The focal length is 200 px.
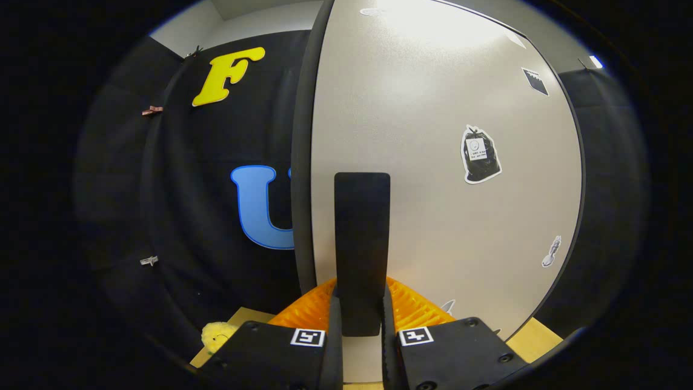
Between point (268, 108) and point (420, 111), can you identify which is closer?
point (420, 111)

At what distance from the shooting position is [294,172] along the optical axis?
0.484 ft

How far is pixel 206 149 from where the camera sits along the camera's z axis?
1.793 feet

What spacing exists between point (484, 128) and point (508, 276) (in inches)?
7.04

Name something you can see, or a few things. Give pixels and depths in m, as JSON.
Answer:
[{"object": "shoe cabinet door", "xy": [442, 151], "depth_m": 0.135}]

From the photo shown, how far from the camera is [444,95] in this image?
0.130 meters

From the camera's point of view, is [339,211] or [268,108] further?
[268,108]

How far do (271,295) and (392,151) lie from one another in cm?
72.7

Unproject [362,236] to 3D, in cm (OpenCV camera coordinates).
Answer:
(0.8, 2.6, 10.5)

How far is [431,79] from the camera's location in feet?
0.424

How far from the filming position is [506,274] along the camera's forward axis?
0.471 feet

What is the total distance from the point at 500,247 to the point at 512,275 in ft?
0.189

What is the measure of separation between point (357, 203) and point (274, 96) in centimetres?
63.1

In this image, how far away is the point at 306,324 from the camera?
3.11 inches

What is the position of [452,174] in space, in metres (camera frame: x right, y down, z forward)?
(0.081, -0.018, 0.136)

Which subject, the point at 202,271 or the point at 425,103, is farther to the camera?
the point at 202,271

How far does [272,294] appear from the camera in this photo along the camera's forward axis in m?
0.608

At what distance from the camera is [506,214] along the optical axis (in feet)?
0.446
